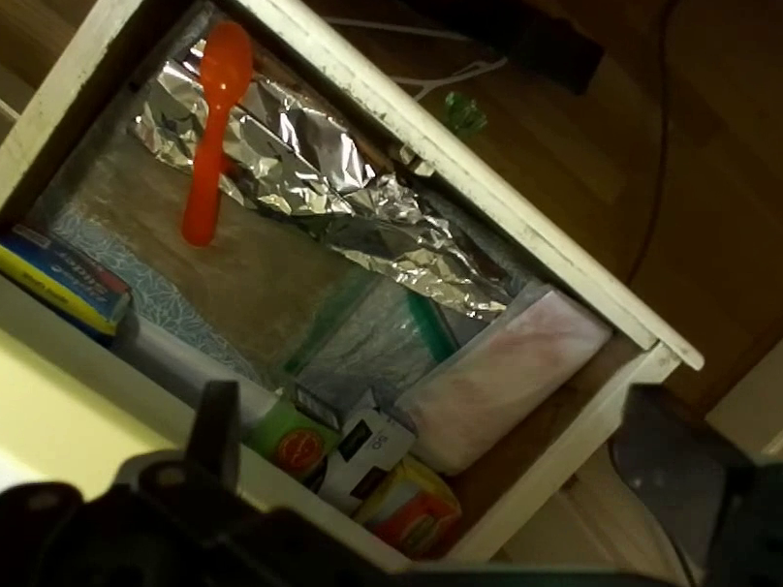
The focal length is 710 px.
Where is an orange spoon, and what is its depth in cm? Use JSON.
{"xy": [230, 49], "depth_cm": 43.6}
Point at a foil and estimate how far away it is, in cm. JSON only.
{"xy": [302, 175], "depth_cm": 48.5}
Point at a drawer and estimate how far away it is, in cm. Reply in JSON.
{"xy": [121, 45], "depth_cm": 43.0}
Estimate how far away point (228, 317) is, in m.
0.54
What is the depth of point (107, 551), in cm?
11.1
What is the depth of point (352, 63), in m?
0.41
